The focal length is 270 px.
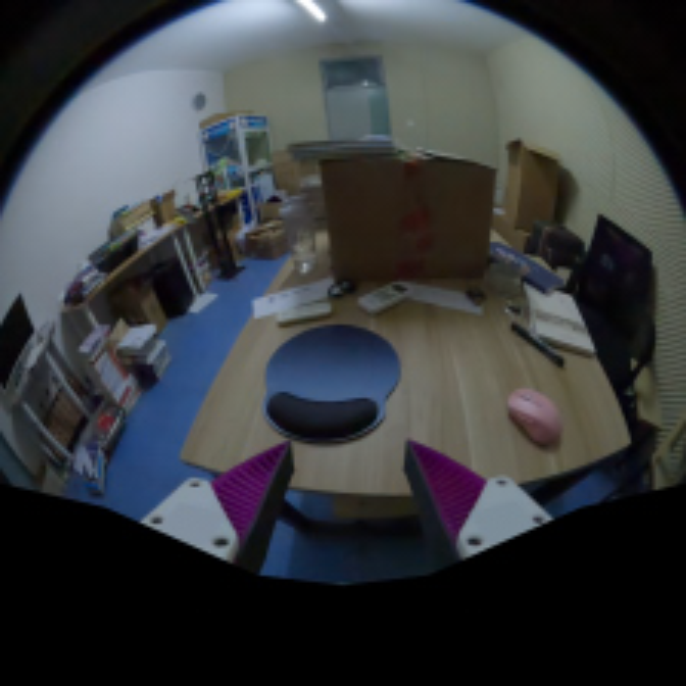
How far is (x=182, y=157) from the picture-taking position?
212.2 cm

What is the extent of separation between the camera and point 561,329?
447 mm

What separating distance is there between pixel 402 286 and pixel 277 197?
320.3cm

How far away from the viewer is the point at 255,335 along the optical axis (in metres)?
0.555

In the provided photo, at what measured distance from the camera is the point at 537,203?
4.954 ft

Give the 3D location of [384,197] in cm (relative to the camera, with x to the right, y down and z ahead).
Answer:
(9.0, -31.7, 52.3)

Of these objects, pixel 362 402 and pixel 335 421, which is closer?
pixel 335 421

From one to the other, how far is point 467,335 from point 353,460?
32.7 centimetres

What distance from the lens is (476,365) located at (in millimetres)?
427

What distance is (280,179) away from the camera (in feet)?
9.781

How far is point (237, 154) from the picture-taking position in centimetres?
257.5

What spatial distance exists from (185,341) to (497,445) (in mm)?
2000

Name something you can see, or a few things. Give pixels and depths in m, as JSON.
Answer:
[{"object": "wooden worktop", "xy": [430, 384], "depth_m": 0.411}, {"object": "pink mouse", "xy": [537, 418], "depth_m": 0.296}, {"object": "dark mouse mat", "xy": [326, 381], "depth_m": 0.432}]

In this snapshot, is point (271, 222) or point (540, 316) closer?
point (540, 316)

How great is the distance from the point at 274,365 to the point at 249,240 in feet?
8.864

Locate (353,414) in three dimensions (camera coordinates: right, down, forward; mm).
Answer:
(14, 100, 360)

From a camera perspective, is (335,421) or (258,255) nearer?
(335,421)

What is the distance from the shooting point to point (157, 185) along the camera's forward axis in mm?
1894
